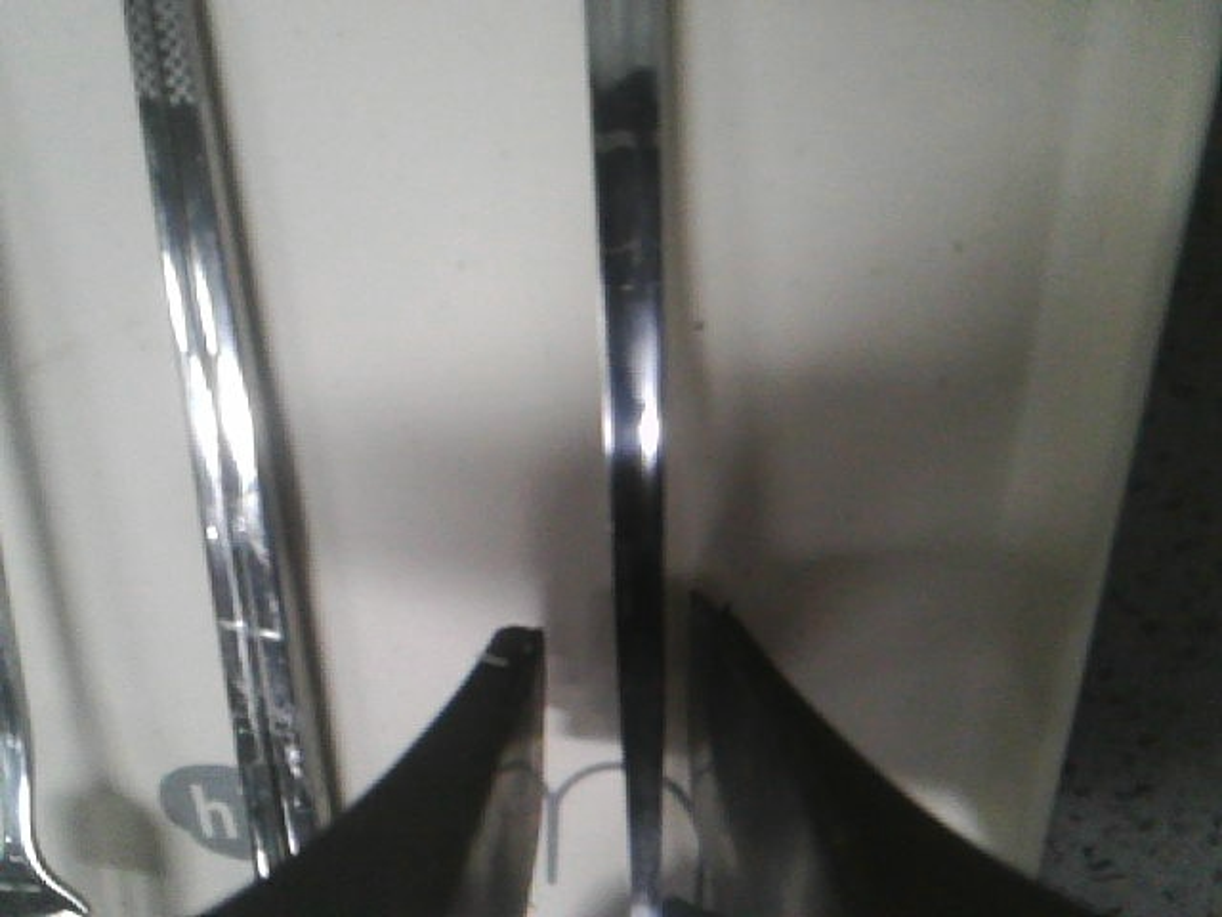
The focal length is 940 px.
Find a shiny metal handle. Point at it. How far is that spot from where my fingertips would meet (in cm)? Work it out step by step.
Where the fingertips would meet: at (629, 694), depth ~ 11.7 cm
Shiny metal handle: at (270, 682), depth ~ 14.2 cm
Forward = object depth - fingertip depth = 14.2 - 11.7 = 2.5 cm
Right of the fingertips ~ -5.3 cm
Down from the fingertips ~ 0.5 cm
Total distance = sqrt(forward**2 + right**2 + down**2) = sqrt(2.5**2 + (-5.3)**2 + 0.5**2) = 5.9 cm
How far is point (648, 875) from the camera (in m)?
0.14
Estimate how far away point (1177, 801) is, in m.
0.12
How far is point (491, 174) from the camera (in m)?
0.11
